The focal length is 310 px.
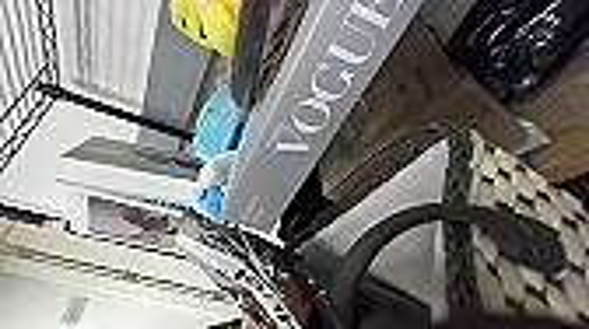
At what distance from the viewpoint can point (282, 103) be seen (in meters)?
0.18

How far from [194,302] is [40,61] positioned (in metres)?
2.44

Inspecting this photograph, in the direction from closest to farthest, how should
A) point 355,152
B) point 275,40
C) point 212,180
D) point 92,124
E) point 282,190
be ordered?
point 282,190
point 275,40
point 212,180
point 355,152
point 92,124

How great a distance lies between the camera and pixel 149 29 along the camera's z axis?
67.1 cm

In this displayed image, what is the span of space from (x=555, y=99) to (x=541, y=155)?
9.9 centimetres

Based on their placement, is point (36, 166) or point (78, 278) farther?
point (78, 278)

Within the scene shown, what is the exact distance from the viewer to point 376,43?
157 mm

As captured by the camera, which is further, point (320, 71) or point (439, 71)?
point (439, 71)

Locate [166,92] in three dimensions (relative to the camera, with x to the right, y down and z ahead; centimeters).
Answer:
(-29.6, -18.5, 75.7)

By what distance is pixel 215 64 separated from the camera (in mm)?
703

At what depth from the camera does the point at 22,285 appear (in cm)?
236.3

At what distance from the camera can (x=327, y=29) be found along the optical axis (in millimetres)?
154

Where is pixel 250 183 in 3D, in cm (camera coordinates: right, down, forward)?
(-2.5, 1.2, 21.7)

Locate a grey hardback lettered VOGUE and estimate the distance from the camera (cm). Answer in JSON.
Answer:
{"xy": [306, 113], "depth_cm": 18.2}

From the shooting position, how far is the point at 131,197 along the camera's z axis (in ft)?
1.75

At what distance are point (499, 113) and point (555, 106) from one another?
7.9 centimetres

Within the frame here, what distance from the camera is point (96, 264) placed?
8.253 feet

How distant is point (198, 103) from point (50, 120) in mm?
517
